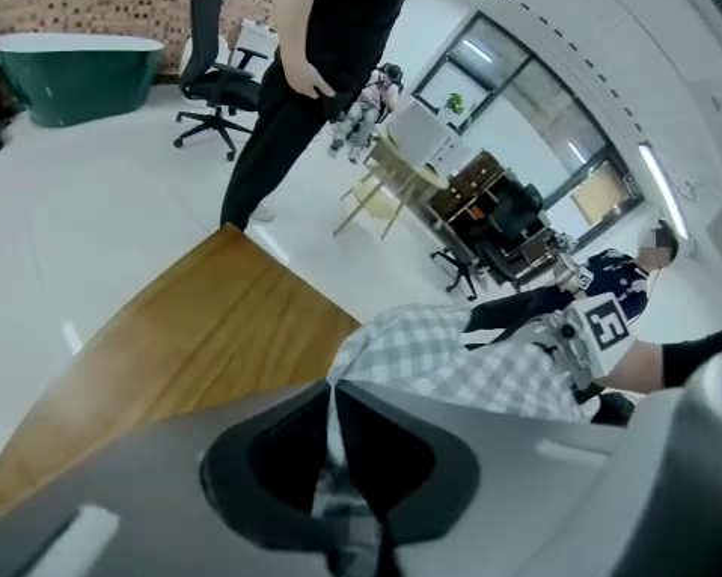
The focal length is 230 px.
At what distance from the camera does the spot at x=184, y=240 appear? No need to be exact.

1.01 metres

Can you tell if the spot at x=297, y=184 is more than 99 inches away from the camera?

No

